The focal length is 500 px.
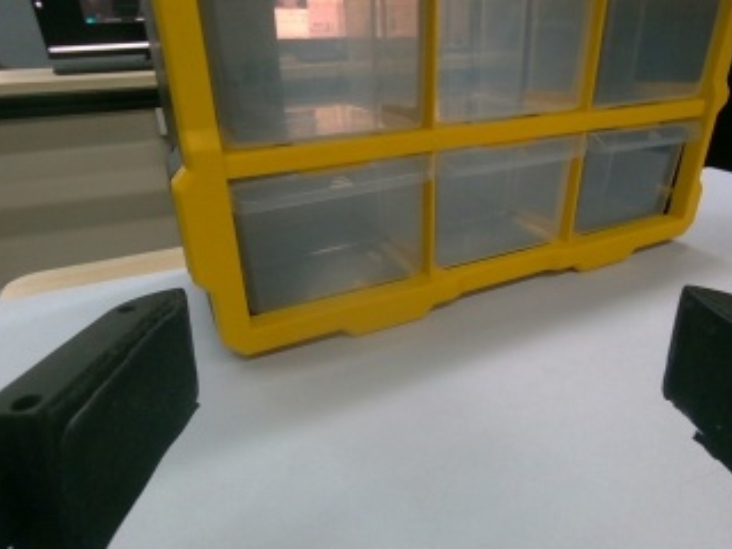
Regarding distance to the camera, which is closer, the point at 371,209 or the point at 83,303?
the point at 371,209

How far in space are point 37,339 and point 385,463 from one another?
0.792ft

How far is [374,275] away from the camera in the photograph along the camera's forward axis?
31.5 centimetres

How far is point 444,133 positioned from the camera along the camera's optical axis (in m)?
0.284

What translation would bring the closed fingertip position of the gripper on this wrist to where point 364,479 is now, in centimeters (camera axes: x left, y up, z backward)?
(1.3, -8.1, -10.2)

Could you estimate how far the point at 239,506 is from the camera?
0.673 ft

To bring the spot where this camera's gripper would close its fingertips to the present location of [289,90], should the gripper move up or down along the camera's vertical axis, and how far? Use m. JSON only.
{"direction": "up", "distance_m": 0.098}

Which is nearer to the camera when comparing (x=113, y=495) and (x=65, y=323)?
(x=113, y=495)

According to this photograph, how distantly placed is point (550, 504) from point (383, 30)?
0.233 metres

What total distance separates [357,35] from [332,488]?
213 mm

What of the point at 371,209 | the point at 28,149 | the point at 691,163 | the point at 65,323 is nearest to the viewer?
the point at 371,209

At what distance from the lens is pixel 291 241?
28.2 centimetres

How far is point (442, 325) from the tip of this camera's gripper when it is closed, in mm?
210

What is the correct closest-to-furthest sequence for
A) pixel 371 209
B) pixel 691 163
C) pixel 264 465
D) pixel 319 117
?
pixel 264 465, pixel 319 117, pixel 371 209, pixel 691 163

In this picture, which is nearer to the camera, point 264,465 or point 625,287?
point 264,465

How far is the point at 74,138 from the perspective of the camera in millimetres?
1204

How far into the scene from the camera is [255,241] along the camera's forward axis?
269mm

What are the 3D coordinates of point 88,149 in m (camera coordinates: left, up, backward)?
(0.679, 0.305, -1.228)

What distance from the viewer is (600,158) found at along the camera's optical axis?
0.359m

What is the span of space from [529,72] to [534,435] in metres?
0.212

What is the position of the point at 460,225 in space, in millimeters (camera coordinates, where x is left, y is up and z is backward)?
(-63, 33, -329)

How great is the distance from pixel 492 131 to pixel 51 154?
4.080ft

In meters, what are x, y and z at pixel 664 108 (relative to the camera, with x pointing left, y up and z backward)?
(-0.214, 0.119, -0.347)

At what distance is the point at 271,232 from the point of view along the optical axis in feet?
0.892

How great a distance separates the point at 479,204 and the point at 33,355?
294mm

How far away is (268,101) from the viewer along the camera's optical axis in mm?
241

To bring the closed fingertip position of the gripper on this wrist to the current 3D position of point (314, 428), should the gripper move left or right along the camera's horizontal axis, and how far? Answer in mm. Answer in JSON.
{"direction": "left", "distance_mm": 38}
